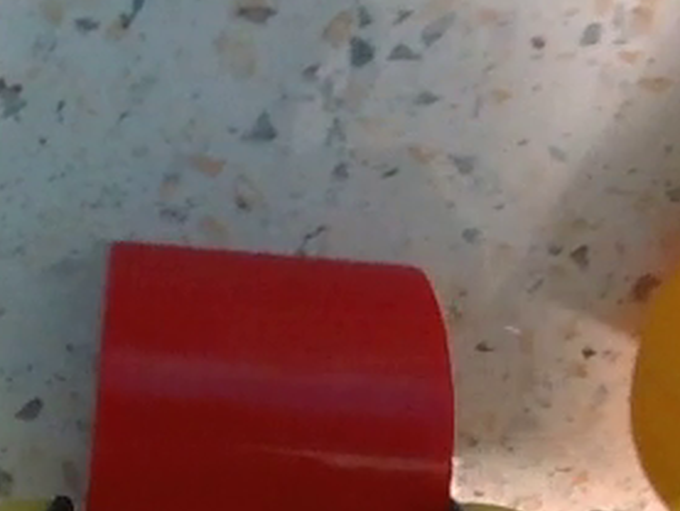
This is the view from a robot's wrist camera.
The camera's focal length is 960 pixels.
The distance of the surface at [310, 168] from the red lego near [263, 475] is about 3.0cm.
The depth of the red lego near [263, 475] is 8.1cm.
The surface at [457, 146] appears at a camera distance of 9.5cm.
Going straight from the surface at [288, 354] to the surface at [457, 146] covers 2.8cm.
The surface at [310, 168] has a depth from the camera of 9.3cm.
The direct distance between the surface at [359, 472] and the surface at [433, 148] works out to 3.2cm.
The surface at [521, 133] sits 9.6cm from the camera.
